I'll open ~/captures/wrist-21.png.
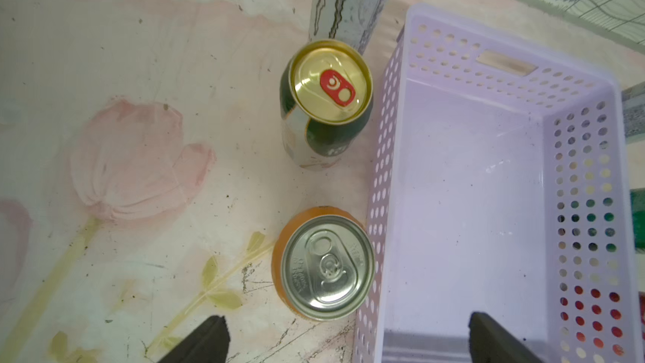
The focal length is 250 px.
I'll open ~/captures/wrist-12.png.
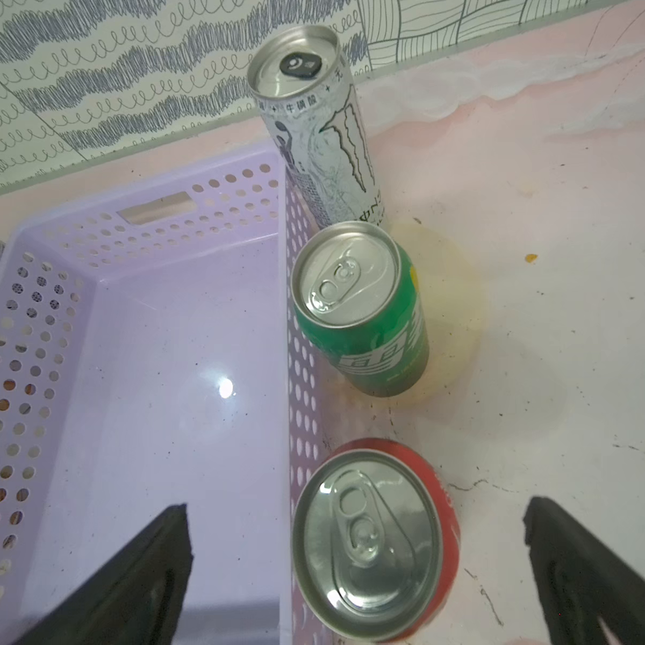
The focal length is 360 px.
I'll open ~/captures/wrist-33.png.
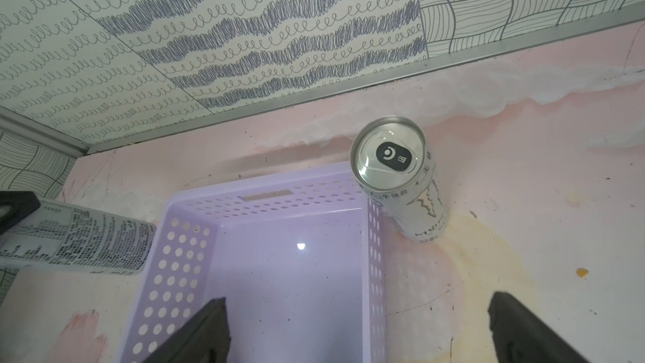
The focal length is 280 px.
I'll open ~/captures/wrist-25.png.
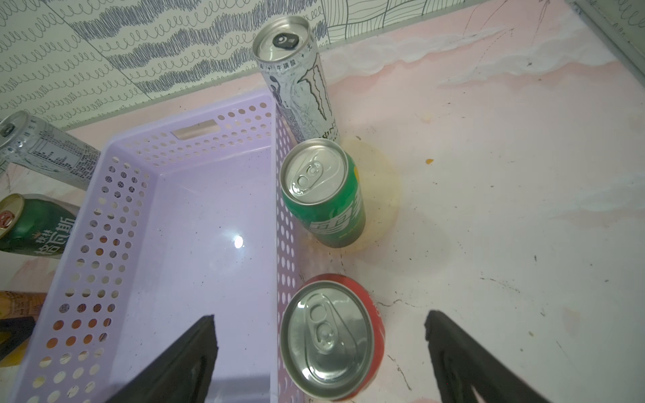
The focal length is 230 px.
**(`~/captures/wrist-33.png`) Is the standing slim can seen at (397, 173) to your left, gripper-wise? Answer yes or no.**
no

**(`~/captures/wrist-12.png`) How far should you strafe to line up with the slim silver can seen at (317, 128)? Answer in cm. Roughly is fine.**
left 2cm

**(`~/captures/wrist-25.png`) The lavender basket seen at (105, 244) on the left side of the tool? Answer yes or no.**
yes

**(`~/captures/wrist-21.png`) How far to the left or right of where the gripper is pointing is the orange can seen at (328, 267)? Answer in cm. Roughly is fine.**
left 1cm

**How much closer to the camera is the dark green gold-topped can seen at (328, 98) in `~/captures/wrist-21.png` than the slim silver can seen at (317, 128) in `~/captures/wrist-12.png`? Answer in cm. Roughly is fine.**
4cm

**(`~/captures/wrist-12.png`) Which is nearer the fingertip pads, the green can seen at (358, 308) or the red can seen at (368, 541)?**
the red can

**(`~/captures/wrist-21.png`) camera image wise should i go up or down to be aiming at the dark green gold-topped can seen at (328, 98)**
up

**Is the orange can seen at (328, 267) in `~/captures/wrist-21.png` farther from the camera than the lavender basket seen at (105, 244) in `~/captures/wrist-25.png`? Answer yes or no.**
no

